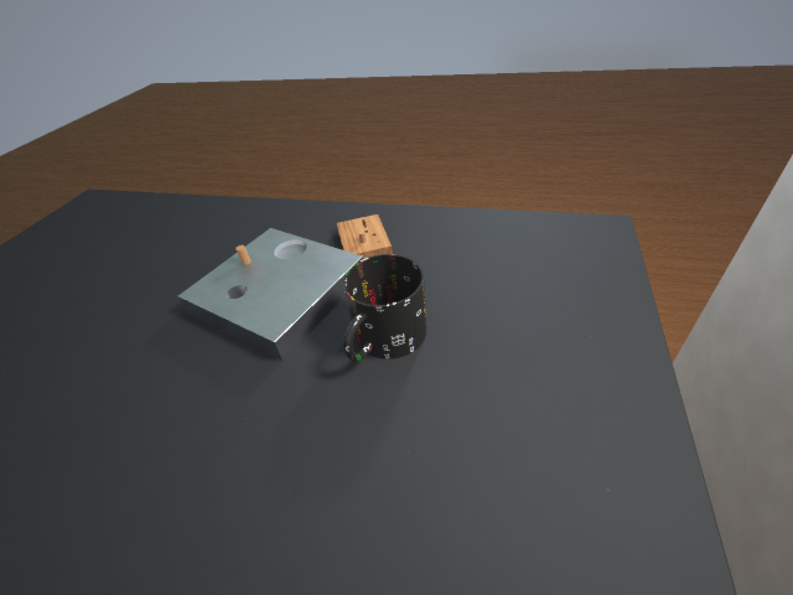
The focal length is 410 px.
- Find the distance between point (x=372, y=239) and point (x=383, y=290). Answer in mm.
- 140 mm.
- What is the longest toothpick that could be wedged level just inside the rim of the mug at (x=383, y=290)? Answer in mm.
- 89 mm.
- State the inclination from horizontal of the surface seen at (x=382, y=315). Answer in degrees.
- 90 degrees.
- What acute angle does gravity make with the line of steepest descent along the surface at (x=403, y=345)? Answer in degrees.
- 1 degree.
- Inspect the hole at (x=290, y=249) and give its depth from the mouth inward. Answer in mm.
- 8 mm.
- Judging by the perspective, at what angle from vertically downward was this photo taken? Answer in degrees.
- 48 degrees.
